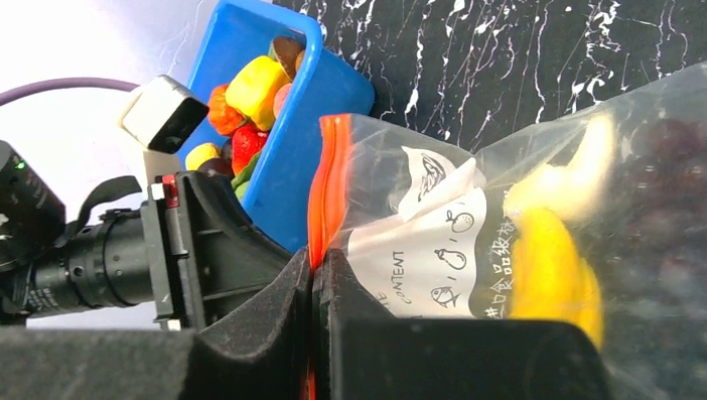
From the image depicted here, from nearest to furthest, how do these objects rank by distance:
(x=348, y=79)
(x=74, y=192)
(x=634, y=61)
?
(x=634, y=61)
(x=348, y=79)
(x=74, y=192)

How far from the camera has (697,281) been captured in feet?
0.907

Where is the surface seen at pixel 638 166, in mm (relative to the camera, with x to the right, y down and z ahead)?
(198, -23, 308)

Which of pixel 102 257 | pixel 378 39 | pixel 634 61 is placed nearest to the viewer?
pixel 102 257

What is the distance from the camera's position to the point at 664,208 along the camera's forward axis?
11.57 inches

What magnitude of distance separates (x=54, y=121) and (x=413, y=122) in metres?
0.523

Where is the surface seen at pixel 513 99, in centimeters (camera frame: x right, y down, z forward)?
(14.2, -9.0, 39.6)

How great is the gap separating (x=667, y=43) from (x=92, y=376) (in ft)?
1.289

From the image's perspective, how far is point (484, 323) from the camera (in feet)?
0.110

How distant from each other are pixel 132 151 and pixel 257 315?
0.214 meters

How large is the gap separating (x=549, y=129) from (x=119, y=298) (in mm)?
341

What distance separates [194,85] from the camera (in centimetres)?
65.1

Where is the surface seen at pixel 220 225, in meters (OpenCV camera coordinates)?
(-0.081, 0.015, 0.261)

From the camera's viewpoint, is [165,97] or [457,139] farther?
[457,139]

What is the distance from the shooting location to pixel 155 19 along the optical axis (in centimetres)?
69.1

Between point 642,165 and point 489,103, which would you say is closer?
point 642,165

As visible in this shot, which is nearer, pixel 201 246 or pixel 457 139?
pixel 201 246

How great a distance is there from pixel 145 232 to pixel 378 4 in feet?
1.439

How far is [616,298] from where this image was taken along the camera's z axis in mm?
296

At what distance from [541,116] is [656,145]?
90 millimetres

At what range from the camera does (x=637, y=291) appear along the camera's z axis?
292 mm

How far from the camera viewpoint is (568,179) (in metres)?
0.316

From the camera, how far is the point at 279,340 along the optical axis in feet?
0.237
